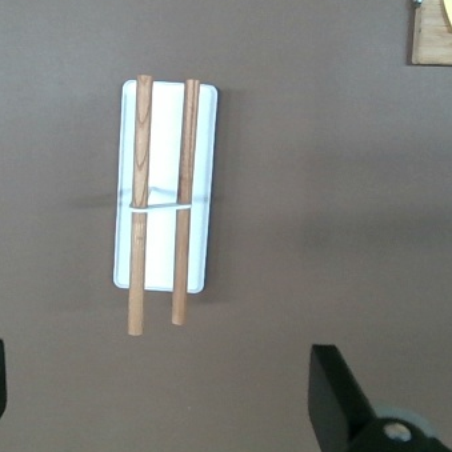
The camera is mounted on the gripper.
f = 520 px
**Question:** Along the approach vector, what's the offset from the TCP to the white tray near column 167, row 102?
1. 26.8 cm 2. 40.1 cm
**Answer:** 2

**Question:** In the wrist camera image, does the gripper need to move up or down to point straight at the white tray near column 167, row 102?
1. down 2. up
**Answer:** 2

